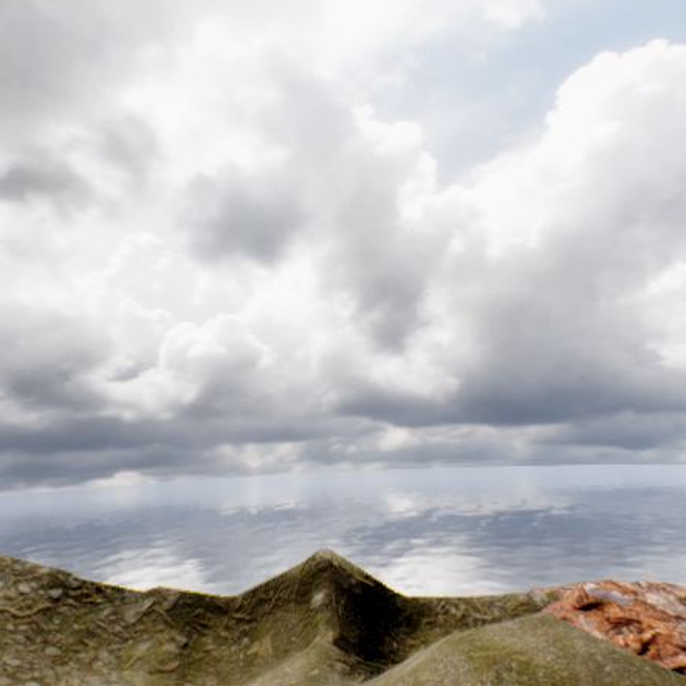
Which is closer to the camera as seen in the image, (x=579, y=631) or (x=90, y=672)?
(x=579, y=631)

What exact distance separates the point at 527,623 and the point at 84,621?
2408 centimetres

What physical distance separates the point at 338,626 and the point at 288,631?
2.71 meters

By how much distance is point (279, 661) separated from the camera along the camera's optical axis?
923 inches

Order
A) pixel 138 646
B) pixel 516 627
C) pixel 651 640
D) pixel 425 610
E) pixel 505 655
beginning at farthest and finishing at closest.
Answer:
pixel 425 610, pixel 138 646, pixel 651 640, pixel 516 627, pixel 505 655

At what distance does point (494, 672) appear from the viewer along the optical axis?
31.3ft

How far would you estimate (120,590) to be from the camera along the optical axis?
2756 centimetres

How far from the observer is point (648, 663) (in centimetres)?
996

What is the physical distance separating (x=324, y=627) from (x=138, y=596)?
1148cm

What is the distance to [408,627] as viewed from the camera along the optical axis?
27.4 m

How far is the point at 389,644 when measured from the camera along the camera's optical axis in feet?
83.5

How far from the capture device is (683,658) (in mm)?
19315

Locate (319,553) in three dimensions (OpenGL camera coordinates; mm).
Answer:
(-1667, -13122, -29662)

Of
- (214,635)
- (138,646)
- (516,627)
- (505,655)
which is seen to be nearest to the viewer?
(505,655)

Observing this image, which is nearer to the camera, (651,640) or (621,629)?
(651,640)

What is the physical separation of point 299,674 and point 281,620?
5.60 m

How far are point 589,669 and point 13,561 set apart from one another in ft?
101

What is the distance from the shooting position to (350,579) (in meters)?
28.6

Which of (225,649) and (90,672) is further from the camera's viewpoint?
(225,649)

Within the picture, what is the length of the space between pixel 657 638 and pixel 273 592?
18.4 m

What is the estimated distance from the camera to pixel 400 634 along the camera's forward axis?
2667cm

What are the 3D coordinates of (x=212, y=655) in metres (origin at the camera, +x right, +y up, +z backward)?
(-6.96, -16.58, -24.56)

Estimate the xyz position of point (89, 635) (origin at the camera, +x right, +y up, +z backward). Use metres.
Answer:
(-13.45, -15.57, -23.95)
